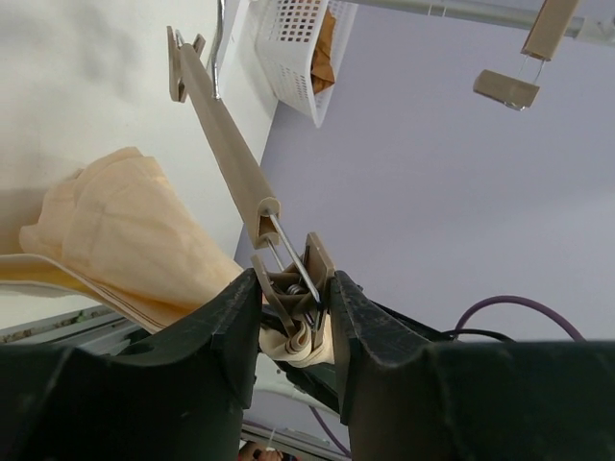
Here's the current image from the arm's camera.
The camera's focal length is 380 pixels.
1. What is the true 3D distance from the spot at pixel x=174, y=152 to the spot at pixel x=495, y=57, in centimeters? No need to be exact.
72 centimeters
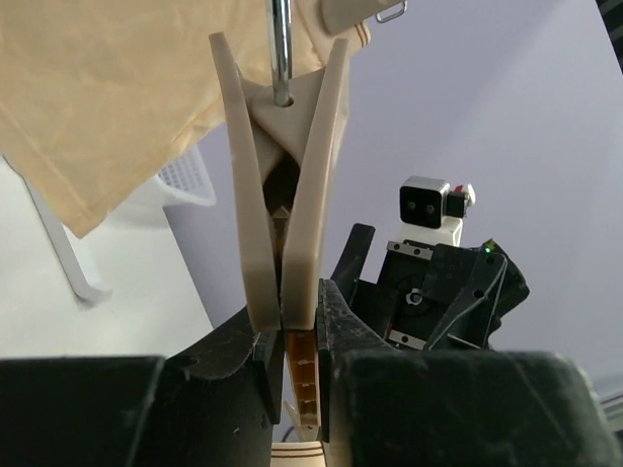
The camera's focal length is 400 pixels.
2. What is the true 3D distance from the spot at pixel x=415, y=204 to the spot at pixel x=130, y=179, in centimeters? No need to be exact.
25 centimeters
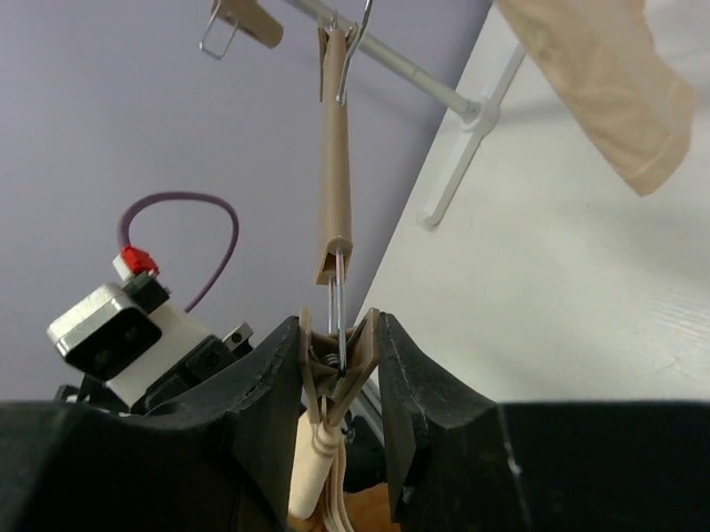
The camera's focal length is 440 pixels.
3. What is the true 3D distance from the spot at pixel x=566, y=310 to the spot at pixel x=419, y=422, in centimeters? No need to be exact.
42 centimeters
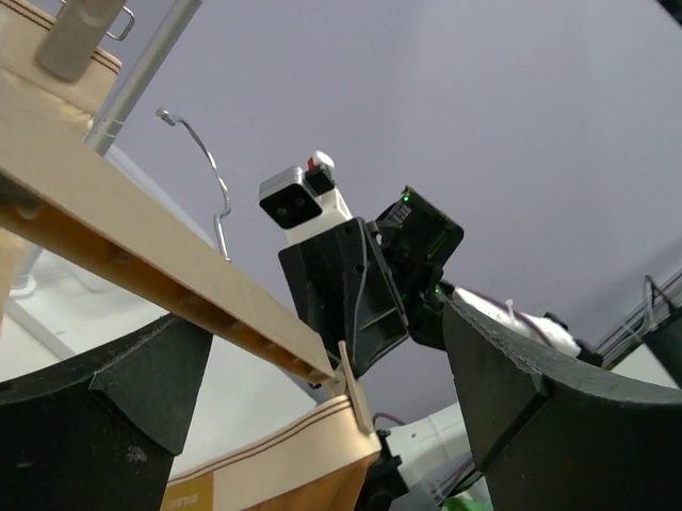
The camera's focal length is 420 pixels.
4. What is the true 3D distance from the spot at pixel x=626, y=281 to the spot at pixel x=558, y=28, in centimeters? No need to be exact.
48 centimeters
